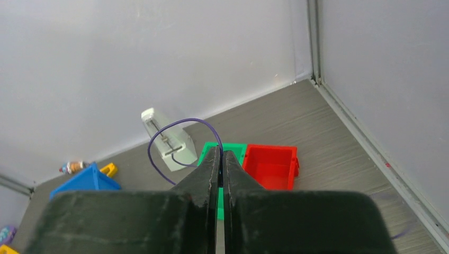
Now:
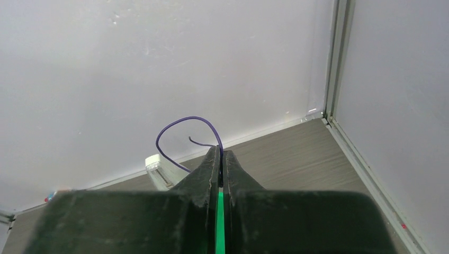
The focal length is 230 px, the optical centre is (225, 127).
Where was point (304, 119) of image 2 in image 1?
[293, 82]
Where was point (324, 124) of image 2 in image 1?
[313, 84]
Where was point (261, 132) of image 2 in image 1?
[253, 97]
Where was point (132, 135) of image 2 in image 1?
[132, 101]
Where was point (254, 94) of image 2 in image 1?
[241, 56]
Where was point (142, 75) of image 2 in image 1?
[135, 38]
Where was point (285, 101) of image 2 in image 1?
[272, 63]
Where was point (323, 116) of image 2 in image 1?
[312, 78]
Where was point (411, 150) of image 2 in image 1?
[381, 79]
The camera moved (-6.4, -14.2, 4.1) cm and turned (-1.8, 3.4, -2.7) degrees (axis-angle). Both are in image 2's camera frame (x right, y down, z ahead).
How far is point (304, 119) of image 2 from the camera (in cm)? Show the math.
In image 1: (293, 82)
Lens distortion: small
With the camera's turn undone = (293, 82) rotated by (1.8, -3.4, 2.7) degrees = (281, 78)
Shift in y = 78 - 119 = -41 px
Pixels from centre = 78 - 127 = -49 px
Depth = (focal length * move down - pixels from centre * move ahead) / shift = (230 * (-14.2) - (-49) * 4.1) / (-41) = (-3266 - (-200.9)) / (-41) = -3065.1 / (-41) = 74.8 cm
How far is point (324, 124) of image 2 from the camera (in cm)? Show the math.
In image 1: (313, 84)
Lens distortion: small
With the camera's turn undone = (313, 84) rotated by (1.8, -3.4, 2.7) degrees = (300, 81)
Shift in y = 81 - 124 = -43 px
Pixels from centre = 81 - 127 = -46 px
Depth = (focal length * move down - pixels from centre * move ahead) / shift = (230 * (-14.2) - (-46) * 4.1) / (-43) = (-3266 - (-188.6)) / (-43) = -3077.4 / (-43) = 71.6 cm
